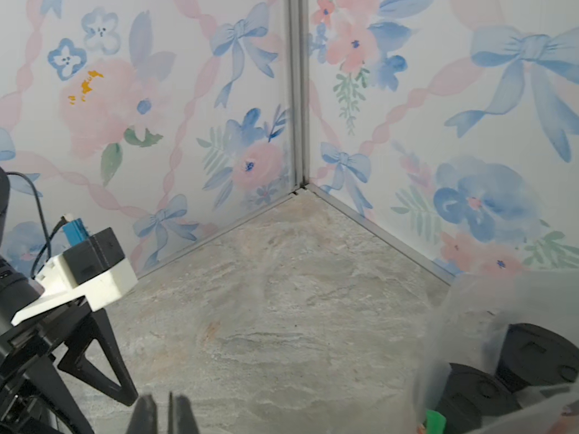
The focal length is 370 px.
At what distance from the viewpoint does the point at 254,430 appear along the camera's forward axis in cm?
57.4

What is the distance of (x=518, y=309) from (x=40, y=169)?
0.696 meters

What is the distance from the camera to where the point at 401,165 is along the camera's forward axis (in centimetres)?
79.4

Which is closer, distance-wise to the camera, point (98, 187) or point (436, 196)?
point (98, 187)

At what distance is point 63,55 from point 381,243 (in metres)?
0.692

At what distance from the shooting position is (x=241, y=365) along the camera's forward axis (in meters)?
0.648

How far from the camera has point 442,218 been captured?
780mm

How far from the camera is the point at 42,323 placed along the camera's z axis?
9.26 inches

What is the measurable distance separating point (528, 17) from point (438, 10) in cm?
11.1

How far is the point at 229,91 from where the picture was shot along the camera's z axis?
795mm

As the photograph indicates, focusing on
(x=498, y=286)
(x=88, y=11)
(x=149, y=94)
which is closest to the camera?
(x=498, y=286)

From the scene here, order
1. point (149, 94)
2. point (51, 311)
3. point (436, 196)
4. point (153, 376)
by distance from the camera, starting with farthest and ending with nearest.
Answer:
point (436, 196) > point (149, 94) > point (153, 376) > point (51, 311)

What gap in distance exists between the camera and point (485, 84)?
62.6cm

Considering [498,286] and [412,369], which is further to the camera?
[412,369]

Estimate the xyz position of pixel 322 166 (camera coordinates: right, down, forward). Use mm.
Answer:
(67, -115, 971)

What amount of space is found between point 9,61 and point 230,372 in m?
0.603

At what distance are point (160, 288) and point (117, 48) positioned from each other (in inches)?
17.97

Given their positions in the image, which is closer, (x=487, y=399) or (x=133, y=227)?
(x=487, y=399)

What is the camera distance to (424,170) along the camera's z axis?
2.506ft

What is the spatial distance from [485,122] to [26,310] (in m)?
0.646

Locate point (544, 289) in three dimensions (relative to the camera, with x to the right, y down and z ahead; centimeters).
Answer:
(22.3, 6.2, 44.4)

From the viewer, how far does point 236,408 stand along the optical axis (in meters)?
0.595

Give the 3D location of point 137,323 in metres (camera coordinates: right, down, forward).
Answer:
(-0.300, 0.201, 0.696)
